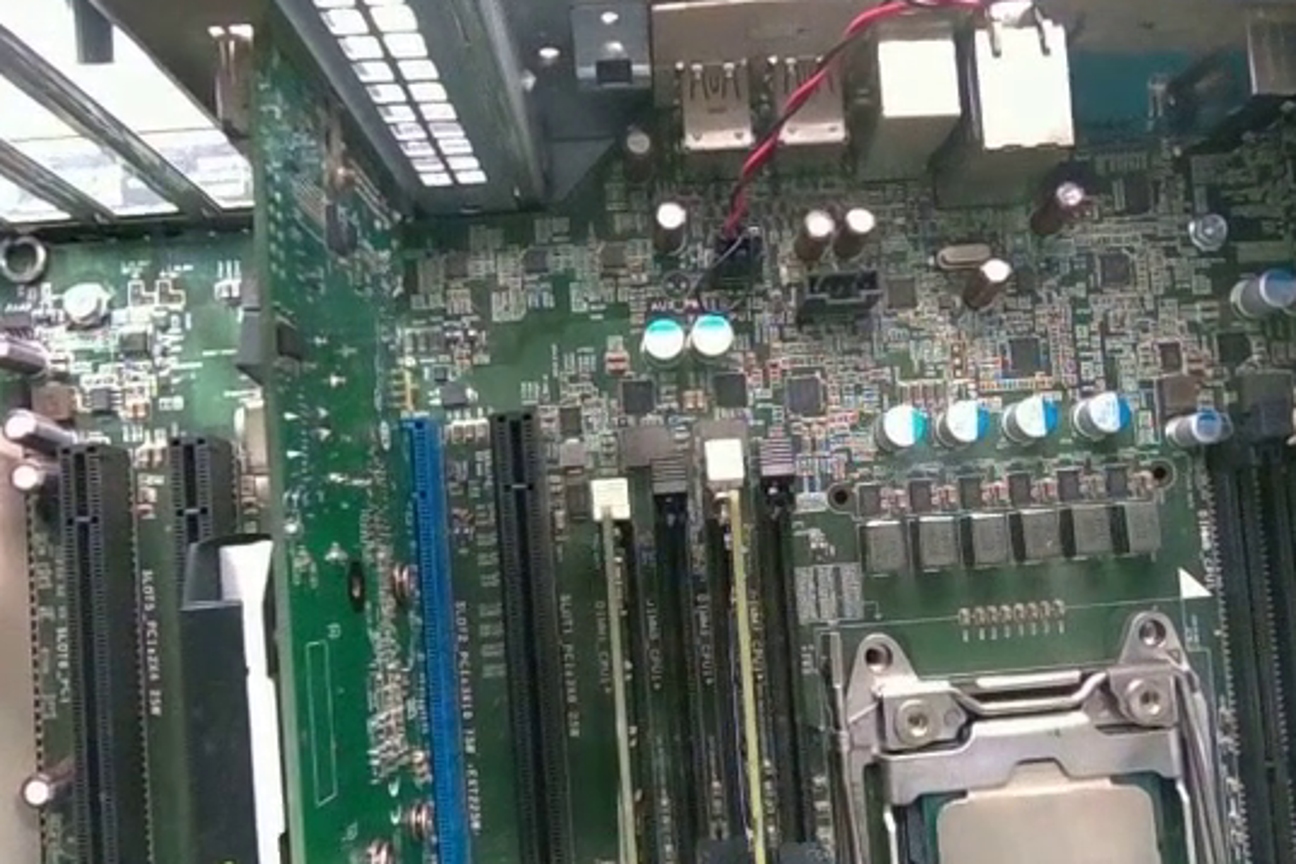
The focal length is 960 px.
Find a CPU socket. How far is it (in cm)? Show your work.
Location: (1043, 853)
Edges: (845, 846), (1225, 816)
Size in pixels = √((1225 - 845)² + (846 - 816)²) = 381 px
Physical size ≈ 7.7 cm
Depth = focal length · physical size / size in pixels = 960 · 7.7 / 381 = 19.4 cm
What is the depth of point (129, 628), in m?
0.184
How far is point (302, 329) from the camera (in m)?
0.128
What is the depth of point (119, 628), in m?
0.182
